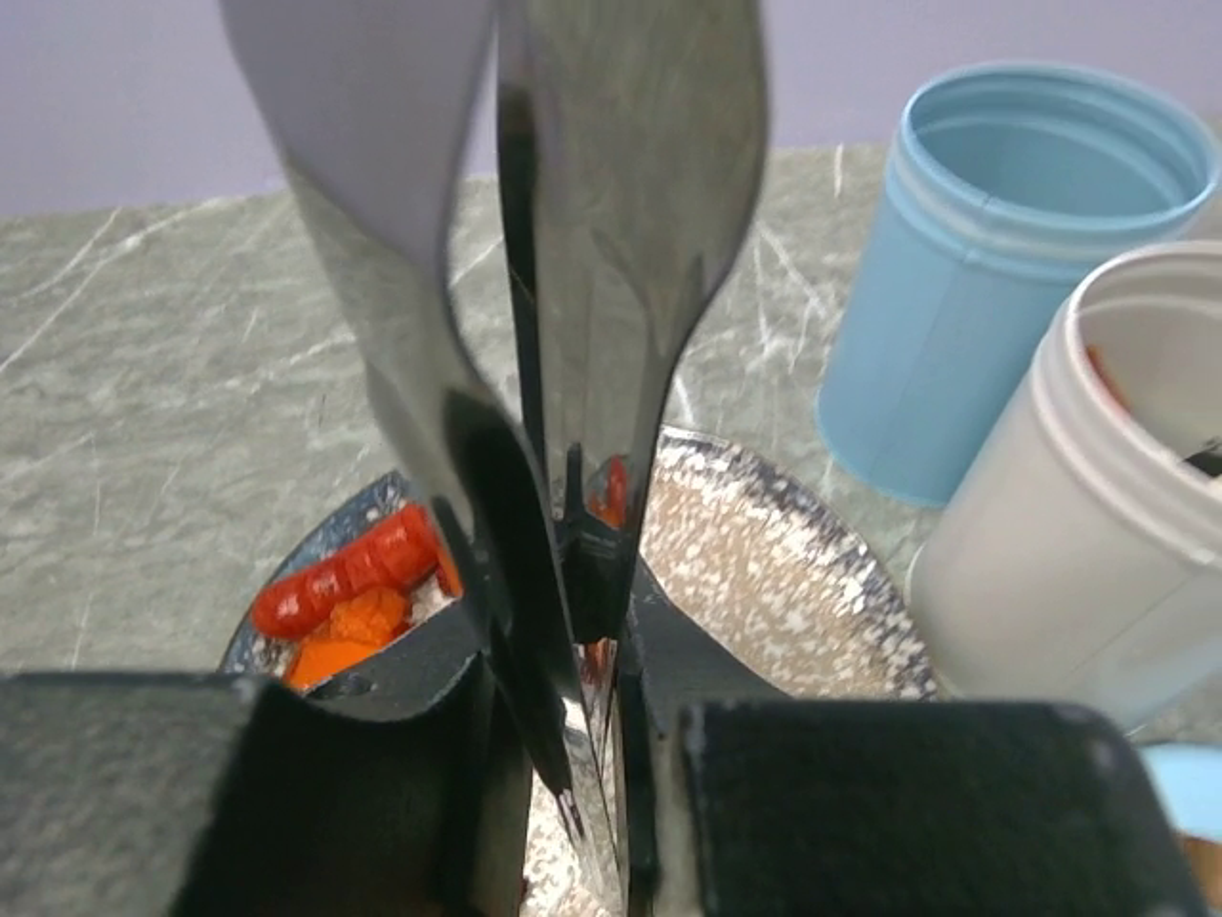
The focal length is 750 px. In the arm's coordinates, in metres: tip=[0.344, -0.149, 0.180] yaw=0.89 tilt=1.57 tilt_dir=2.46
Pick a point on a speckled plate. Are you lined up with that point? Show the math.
Speckled plate: at (745, 549)
Where the gripper would land if lowered straight down: (590, 795)
Offset right in the image ≈ 0.066 m
Offset up in the image ≈ 0.100 m
Image right, in the arm's axes = (cos(yaw), sin(yaw)) = (cos(0.89), sin(0.89)) = (0.629, 0.777)
Image up, in the arm's axes = (-sin(yaw), cos(yaw)) = (-0.777, 0.629)
Move = offset right × image right + offset up × image up = 0.066 × (0.629, 0.777) + 0.100 × (-0.777, 0.629) = (-0.036, 0.114) m
Goal = tip + move = (0.344, -0.149) + (-0.036, 0.114) = (0.308, -0.035) m
Distance to move = √((-0.036)² + 0.114²) = 0.120 m
Lined up (within 0.02 m)? 0.120 ≥ 0.02, so no
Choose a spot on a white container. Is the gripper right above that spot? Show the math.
White container: at (1066, 574)
Where the gripper would land if lowered straight down: (590, 795)
Offset right in the image ≈ 0.141 m
Offset up in the image ≈ 0.034 m
Image right, in the arm's axes = (cos(yaw), sin(yaw)) = (cos(0.89), sin(0.89)) = (0.629, 0.777)
Image up, in the arm's axes = (-sin(yaw), cos(yaw)) = (-0.777, 0.629)
Move = offset right × image right + offset up × image up = 0.141 × (0.629, 0.777) + 0.034 × (-0.777, 0.629) = (0.062, 0.131) m
Goal = tip + move = (0.344, -0.149) + (0.062, 0.131) = (0.406, -0.018) m
Distance to move = √(0.062² + 0.131²) = 0.145 m
Lined up (within 0.02 m)? 0.145 ≥ 0.02, so no
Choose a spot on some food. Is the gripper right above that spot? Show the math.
Food: at (392, 554)
Where the gripper would land if lowered straight down: (590, 795)
Offset right in the image ≈ -0.081 m
Offset up in the image ≈ 0.081 m
Image right, in the arm's axes = (cos(yaw), sin(yaw)) = (cos(0.89), sin(0.89)) = (0.629, 0.777)
Image up, in the arm's axes = (-sin(yaw), cos(yaw)) = (-0.777, 0.629)
Move = offset right × image right + offset up × image up = -0.081 × (0.629, 0.777) + 0.081 × (-0.777, 0.629) = (-0.114, -0.012) m
Goal = tip + move = (0.344, -0.149) + (-0.114, -0.012) = (0.230, -0.161) m
Distance to move = √((-0.114)² + (-0.012)²) = 0.115 m
Lined up (within 0.02 m)? 0.115 ≥ 0.02, so no
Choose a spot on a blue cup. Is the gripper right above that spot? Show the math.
Blue cup: at (1028, 170)
Where the gripper would land if lowered straight down: (590, 795)
Offset right in the image ≈ 0.183 m
Offset up in the image ≈ 0.218 m
Image right, in the arm's axes = (cos(yaw), sin(yaw)) = (cos(0.89), sin(0.89)) = (0.629, 0.777)
Image up, in the arm's axes = (-sin(yaw), cos(yaw)) = (-0.777, 0.629)
Move = offset right × image right + offset up × image up = 0.183 × (0.629, 0.777) + 0.218 × (-0.777, 0.629) = (-0.054, 0.279) m
Goal = tip + move = (0.344, -0.149) + (-0.054, 0.279) = (0.290, 0.130) m
Distance to move = √((-0.054)² + 0.279²) = 0.284 m
Lined up (within 0.02 m)? 0.284 ≥ 0.02, so no
